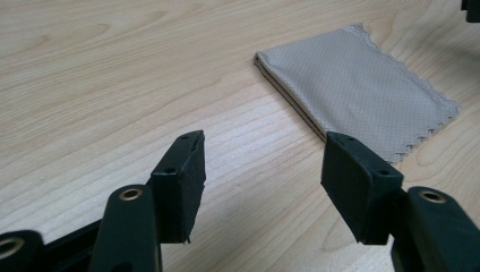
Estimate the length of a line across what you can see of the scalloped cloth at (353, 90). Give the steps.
Physical span ≈ 12.7 cm
Edges: (294, 42), (418, 144)
Span in pixels = √((418 - 294)² + (144 - 42)²) = 161 px
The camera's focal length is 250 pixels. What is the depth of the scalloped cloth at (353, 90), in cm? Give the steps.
Distance = focal length · physical span / span in pixels = 250 · 12.7 / 161 = 19.7 cm
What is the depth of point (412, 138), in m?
0.177
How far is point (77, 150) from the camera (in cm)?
13.7
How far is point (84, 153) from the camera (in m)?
0.137
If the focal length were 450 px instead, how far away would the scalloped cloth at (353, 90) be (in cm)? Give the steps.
Distance = focal length · physical span / span in pixels = 450 · 12.7 / 161 = 35.5 cm
